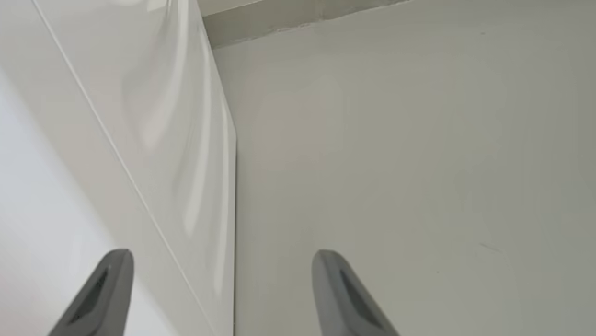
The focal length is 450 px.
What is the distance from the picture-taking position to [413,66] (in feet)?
2.704

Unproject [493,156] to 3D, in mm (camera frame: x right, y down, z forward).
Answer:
(241, -11, 630)

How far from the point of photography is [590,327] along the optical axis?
44.4cm

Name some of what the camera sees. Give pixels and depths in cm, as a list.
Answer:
- washing machine [5,118]: 17.2 cm

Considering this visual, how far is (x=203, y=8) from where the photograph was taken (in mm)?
1021

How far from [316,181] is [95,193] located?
1.478 ft

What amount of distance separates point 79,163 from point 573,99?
673 millimetres

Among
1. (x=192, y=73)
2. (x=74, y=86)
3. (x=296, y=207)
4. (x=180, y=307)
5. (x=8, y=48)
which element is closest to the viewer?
(x=8, y=48)

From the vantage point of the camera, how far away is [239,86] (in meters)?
0.884

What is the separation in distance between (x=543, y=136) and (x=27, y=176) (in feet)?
2.039

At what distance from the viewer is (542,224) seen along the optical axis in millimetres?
539

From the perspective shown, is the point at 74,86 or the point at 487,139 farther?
the point at 487,139

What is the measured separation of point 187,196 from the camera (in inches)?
15.10

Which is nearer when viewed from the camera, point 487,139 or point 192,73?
point 192,73

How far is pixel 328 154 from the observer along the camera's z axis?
691 millimetres

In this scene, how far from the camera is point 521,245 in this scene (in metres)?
0.522

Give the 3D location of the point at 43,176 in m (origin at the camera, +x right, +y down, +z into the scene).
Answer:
(-0.117, 0.003, 0.193)

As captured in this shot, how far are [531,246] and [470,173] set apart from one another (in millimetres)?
126
